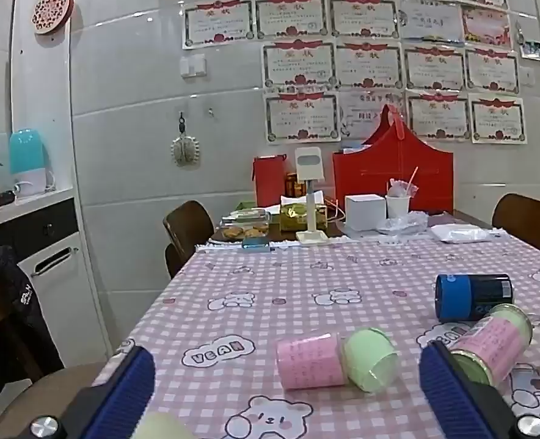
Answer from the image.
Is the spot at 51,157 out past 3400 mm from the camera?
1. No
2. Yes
1. No
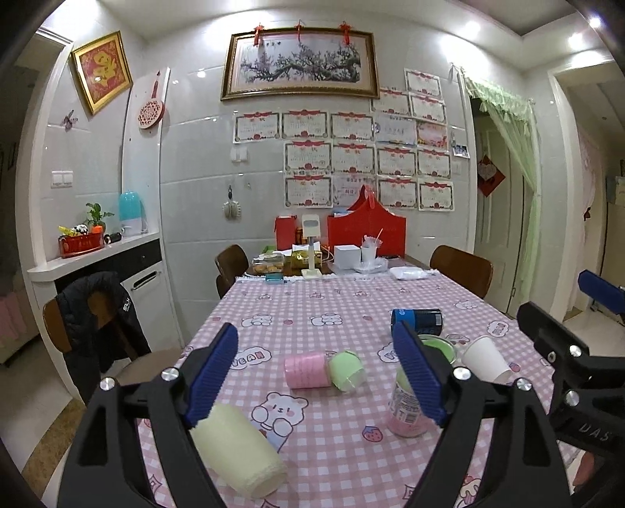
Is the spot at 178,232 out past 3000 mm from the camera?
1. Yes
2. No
2. No
